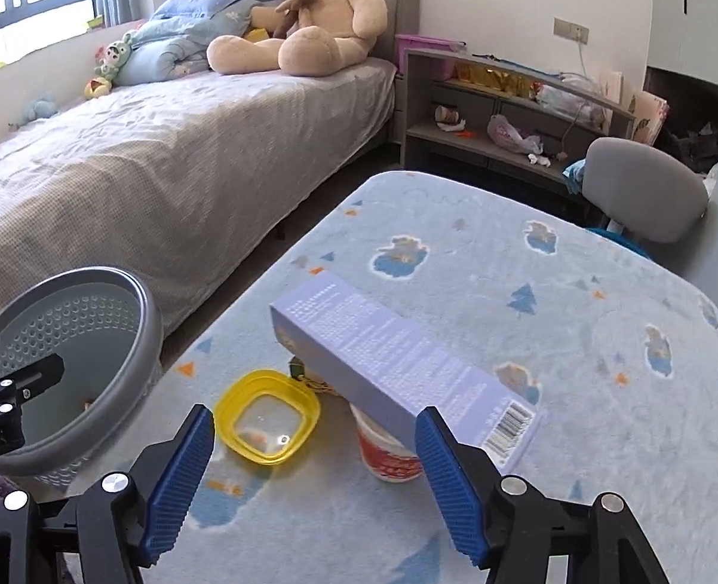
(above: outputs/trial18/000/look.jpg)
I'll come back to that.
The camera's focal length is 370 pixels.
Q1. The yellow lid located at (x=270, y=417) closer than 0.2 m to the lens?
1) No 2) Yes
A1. 1

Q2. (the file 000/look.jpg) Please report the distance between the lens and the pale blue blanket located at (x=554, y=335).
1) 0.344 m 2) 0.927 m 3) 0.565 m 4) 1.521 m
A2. 1

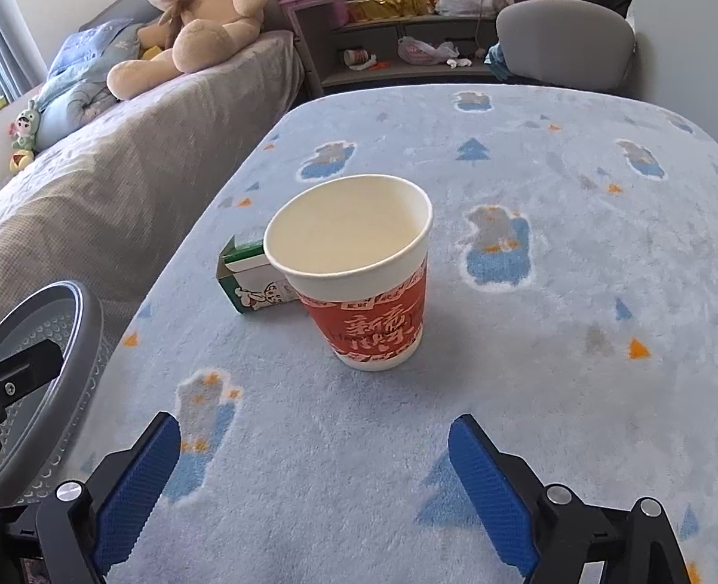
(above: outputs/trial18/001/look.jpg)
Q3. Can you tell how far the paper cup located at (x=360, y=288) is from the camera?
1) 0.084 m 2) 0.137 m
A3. 2

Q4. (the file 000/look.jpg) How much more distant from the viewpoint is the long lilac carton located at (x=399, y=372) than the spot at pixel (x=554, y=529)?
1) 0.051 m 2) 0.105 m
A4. 2

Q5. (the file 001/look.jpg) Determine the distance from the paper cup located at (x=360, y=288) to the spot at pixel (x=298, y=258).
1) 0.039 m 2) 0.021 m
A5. 1

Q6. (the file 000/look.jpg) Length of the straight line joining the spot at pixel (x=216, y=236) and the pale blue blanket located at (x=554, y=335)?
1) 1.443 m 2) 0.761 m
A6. 2

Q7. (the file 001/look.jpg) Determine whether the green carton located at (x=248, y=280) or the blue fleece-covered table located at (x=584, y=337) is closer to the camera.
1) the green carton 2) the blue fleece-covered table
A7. 2

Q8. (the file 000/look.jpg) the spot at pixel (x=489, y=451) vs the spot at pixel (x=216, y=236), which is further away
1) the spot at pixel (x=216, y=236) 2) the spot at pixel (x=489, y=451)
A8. 1

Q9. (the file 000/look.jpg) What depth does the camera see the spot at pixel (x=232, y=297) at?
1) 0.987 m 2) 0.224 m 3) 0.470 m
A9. 1

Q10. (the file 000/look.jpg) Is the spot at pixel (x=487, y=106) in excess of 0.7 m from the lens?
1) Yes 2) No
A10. 1

